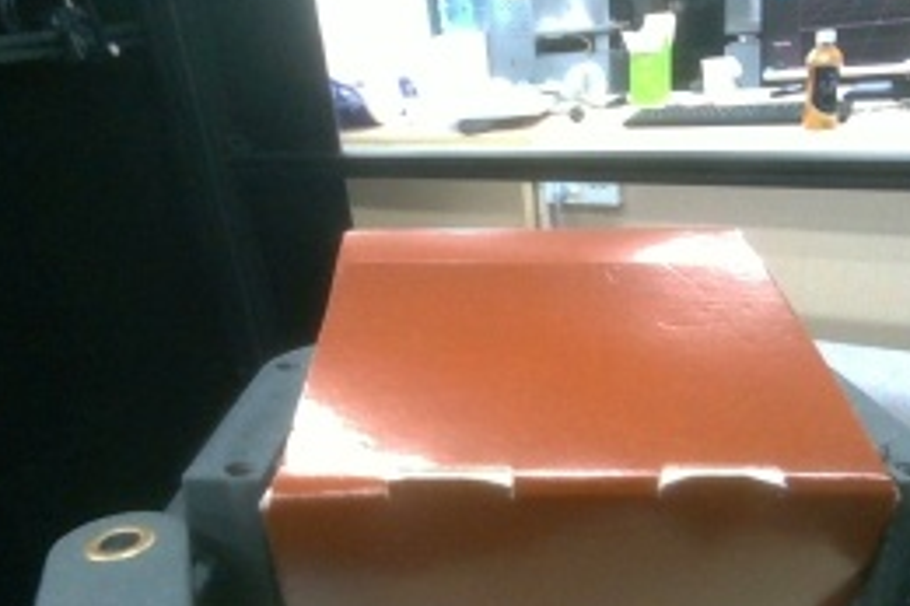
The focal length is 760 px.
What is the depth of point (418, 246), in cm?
10.1
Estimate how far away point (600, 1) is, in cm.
378.3
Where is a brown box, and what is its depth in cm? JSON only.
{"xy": [586, 495], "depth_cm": 6.6}
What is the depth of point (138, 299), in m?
1.415
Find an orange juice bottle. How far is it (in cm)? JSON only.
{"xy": [820, 85], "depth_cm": 131.1}
